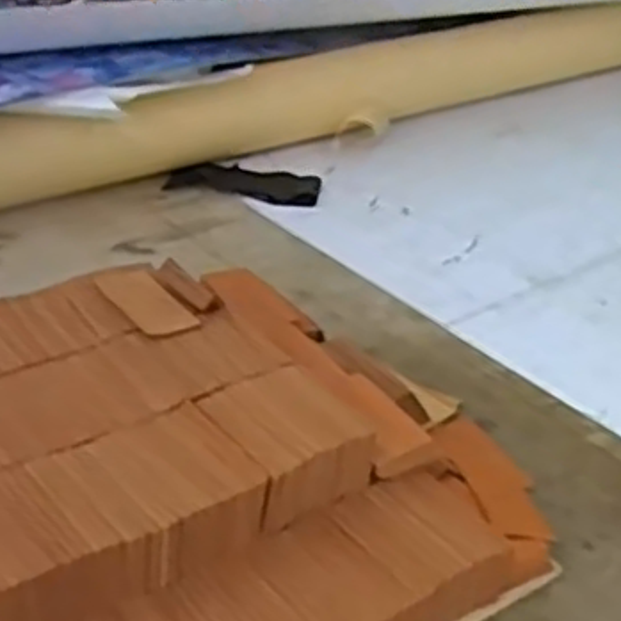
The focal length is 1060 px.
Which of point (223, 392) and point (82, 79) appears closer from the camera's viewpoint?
point (223, 392)

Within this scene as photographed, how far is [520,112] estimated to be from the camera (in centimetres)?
123.5

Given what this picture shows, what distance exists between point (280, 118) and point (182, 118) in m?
0.124

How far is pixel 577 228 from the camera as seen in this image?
101.4 cm

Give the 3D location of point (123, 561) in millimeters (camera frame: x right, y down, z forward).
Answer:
(-90, 121, 506)

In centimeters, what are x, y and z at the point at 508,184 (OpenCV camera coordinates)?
(20.3, -13.0, 109.5)

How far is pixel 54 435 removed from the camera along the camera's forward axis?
56.1cm

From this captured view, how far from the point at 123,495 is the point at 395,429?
16.8 centimetres

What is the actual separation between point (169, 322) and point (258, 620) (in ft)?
0.706

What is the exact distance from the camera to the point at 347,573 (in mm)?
556

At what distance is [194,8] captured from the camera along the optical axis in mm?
1041

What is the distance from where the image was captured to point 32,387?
600 mm

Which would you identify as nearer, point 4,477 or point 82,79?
point 4,477

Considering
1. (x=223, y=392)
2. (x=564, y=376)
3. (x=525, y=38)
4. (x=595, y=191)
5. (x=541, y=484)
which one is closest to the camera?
(x=223, y=392)

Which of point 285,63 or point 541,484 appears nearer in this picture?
point 541,484

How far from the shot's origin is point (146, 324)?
663 millimetres

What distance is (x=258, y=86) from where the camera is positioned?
1.069 m

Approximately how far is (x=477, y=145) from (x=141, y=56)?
0.385m

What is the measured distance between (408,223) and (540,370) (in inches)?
10.06

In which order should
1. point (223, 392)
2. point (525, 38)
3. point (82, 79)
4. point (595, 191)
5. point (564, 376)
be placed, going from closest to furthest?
point (223, 392), point (564, 376), point (82, 79), point (595, 191), point (525, 38)

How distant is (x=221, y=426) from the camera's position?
0.588m

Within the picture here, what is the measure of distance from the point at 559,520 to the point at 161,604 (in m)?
0.261

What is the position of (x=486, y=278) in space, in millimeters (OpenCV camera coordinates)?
(152, -28, 921)
